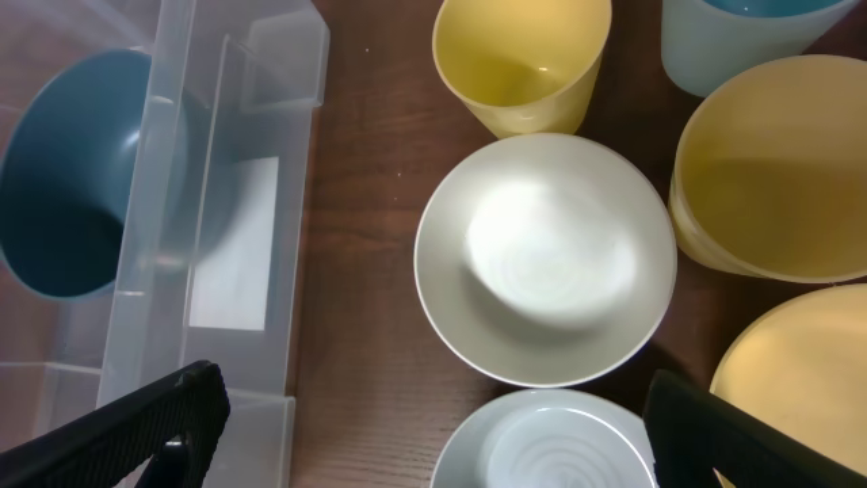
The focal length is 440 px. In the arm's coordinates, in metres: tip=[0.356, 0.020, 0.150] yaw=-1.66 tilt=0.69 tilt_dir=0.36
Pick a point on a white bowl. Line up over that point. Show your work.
White bowl: at (546, 251)
Spot straight below the gripper: (519, 361)
Error right in the image ≈ 0.012 m
Error up in the image ≈ 0.058 m
Image right, in the arm's axes = (cos(yaw), sin(yaw)) = (cos(-1.66), sin(-1.66)) = (-0.089, -0.996)
Image up, in the arm's axes = (-sin(yaw), cos(yaw)) = (0.996, -0.089)
Move = error right × image right + error up × image up = 0.012 × (-0.089, -0.996) + 0.058 × (0.996, -0.089) = (0.057, -0.017) m
Target = tip + move = (0.356, 0.020) + (0.057, -0.017) = (0.413, 0.003) m
Distance to move = √(0.057² + (-0.017)²) = 0.059 m
Already lined up (within 0.02 m)? 0.059 ≥ 0.02, so no
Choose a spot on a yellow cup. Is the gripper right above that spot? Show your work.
Yellow cup: at (516, 46)
Spot straight below the gripper: (519, 361)
Error right in the image ≈ 0.003 m
Error up in the image ≈ 0.170 m
Image right, in the arm's axes = (cos(yaw), sin(yaw)) = (cos(-1.66), sin(-1.66)) = (-0.089, -0.996)
Image up, in the arm's axes = (-sin(yaw), cos(yaw)) = (0.996, -0.089)
Move = error right × image right + error up × image up = 0.003 × (-0.089, -0.996) + 0.170 × (0.996, -0.089) = (0.169, -0.018) m
Target = tip + move = (0.356, 0.020) + (0.169, -0.018) = (0.525, 0.002) m
Distance to move = √(0.169² + (-0.018)²) = 0.170 m
Lined up (within 0.02 m)? 0.170 ≥ 0.02, so no
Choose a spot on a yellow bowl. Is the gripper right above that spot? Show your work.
Yellow bowl: at (790, 374)
Spot straight below the gripper: (519, 361)
Error right in the image ≈ 0.119 m
Error up in the image ≈ -0.004 m
Image right, in the arm's axes = (cos(yaw), sin(yaw)) = (cos(-1.66), sin(-1.66)) = (-0.089, -0.996)
Image up, in the arm's axes = (-sin(yaw), cos(yaw)) = (0.996, -0.089)
Move = error right × image right + error up × image up = 0.119 × (-0.089, -0.996) + (-0.004) × (0.996, -0.089) = (-0.015, -0.118) m
Target = tip + move = (0.356, 0.020) + (-0.015, -0.118) = (0.341, -0.098) m
Distance to move = √((-0.015)² + (-0.118)²) = 0.119 m
Lined up (within 0.02 m)? 0.119 ≥ 0.02, so no
